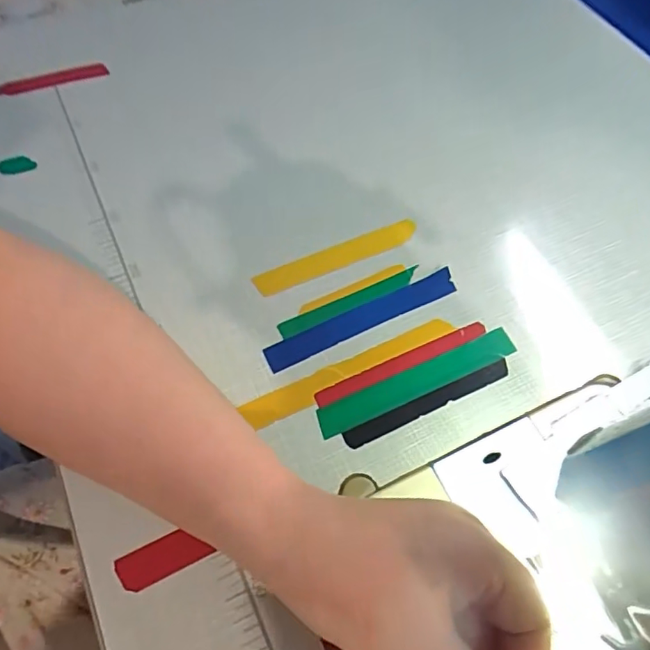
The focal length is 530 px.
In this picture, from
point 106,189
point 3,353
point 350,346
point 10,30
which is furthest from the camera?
point 10,30

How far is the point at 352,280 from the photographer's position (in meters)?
0.325

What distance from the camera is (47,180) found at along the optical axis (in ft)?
1.197

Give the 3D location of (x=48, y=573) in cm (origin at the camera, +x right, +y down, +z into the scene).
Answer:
(-19.6, 17.6, 37.4)

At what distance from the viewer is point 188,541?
0.830 feet

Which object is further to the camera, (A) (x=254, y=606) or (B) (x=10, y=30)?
(B) (x=10, y=30)

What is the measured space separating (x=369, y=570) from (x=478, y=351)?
0.158 metres

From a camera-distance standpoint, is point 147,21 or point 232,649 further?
point 147,21

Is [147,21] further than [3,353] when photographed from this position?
Yes

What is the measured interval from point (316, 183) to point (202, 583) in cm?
28.0

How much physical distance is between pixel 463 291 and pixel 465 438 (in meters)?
0.091

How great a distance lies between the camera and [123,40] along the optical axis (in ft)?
1.727

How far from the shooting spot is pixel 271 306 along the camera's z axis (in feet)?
1.036

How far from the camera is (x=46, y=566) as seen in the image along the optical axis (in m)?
0.372

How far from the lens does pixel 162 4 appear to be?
43.0 cm

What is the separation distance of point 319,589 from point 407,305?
0.574 ft

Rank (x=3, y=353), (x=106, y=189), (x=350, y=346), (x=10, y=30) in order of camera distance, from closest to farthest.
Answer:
(x=3, y=353)
(x=350, y=346)
(x=106, y=189)
(x=10, y=30)

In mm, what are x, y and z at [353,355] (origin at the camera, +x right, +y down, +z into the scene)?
(16, 18, 303)

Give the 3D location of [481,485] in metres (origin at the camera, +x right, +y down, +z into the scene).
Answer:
(0.081, 0.083, 0.272)

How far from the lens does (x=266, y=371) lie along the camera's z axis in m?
0.297

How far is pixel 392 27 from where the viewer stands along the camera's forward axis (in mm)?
608

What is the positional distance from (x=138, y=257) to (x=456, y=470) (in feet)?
0.744

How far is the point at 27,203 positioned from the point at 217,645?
29.9 centimetres
